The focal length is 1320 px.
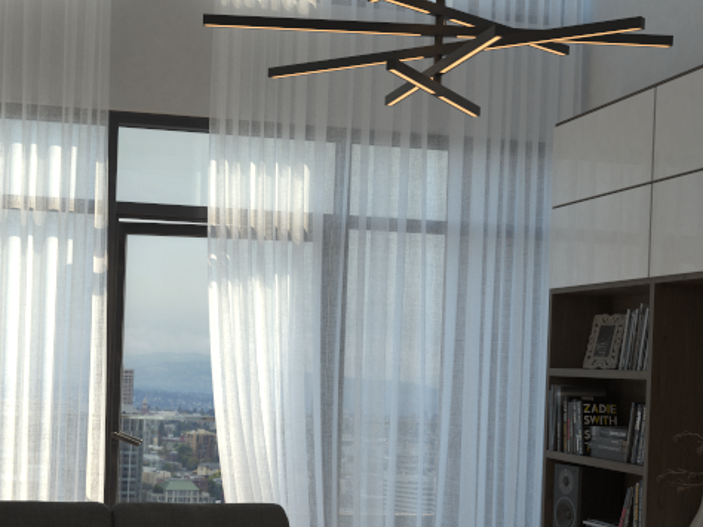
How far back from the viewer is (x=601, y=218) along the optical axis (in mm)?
5904

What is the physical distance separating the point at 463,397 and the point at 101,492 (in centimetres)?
187

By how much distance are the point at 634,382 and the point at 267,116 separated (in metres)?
2.15

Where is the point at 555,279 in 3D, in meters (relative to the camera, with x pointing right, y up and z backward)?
(0.97, -0.08, -6.33)

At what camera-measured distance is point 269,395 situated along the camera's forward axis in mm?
6241

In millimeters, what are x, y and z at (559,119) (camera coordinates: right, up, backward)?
(1063, 731, -6900)

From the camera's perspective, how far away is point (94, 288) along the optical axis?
20.2ft

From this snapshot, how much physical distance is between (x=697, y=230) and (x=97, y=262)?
8.94 feet

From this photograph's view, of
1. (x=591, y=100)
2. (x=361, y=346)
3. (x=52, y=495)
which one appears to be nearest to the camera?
(x=52, y=495)

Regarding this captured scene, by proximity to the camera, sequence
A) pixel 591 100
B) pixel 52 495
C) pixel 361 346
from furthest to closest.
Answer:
pixel 591 100, pixel 361 346, pixel 52 495

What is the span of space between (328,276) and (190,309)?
2.51ft

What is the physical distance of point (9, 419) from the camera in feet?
20.1

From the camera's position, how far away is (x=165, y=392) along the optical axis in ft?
21.8

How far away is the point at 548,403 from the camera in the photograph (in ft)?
20.9

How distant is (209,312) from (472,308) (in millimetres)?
1327

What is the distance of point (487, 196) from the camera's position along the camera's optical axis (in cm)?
677

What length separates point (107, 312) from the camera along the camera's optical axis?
6389mm

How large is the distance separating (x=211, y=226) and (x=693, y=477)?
102 inches

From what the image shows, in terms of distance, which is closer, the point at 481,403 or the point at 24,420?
the point at 24,420

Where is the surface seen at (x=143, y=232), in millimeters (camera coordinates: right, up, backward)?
(-1058, 157, -6657)

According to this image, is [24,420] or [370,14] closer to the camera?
[24,420]

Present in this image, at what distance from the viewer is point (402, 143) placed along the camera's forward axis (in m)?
6.61
